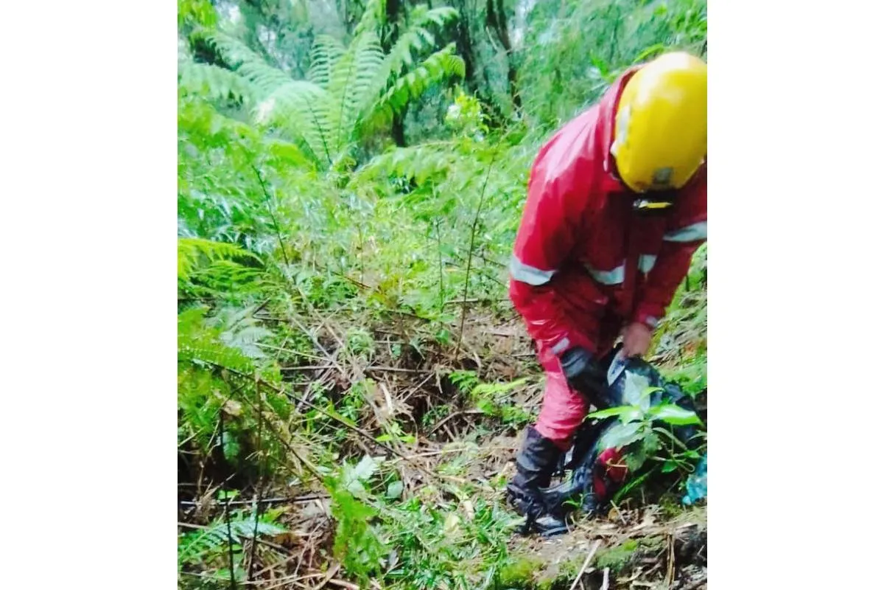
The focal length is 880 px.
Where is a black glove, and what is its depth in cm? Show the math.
Pixel: (585, 374)
Opposite edges: (567, 349), (606, 405)
Apparent size = √((606 - 567)² + (405 - 349)²) = 68 px
Actual size ≈ 15.6 cm
Distance from the camera = focal length · actual size / apparent size = 880 · 15.6 / 68 = 201.9 cm
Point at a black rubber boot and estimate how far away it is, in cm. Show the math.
Pixel: (533, 482)
Opposite edges: (532, 426), (541, 535)
Apparent size = √((541 - 532)² + (535 - 426)²) = 109 px
Actual size ≈ 24.9 cm
Distance from the camera = focal length · actual size / apparent size = 880 · 24.9 / 109 = 201.0 cm
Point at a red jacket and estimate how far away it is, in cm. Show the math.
Pixel: (597, 240)
Opposite edges: (583, 344), (620, 76)
Apparent size = √((620 - 583)² + (344 - 76)²) = 271 px
Actual size ≈ 61.6 cm
Distance from the camera = focal length · actual size / apparent size = 880 · 61.6 / 271 = 200.0 cm
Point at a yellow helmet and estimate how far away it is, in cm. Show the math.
Pixel: (662, 123)
Opposite edges: (642, 192), (678, 52)
Apparent size = √((678 - 642)² + (192 - 52)²) = 145 px
Actual size ≈ 31.4 cm
Distance from the camera = focal length · actual size / apparent size = 880 · 31.4 / 145 = 190.6 cm
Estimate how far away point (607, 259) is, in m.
2.006
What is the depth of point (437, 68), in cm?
205.1
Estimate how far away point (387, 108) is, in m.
2.082
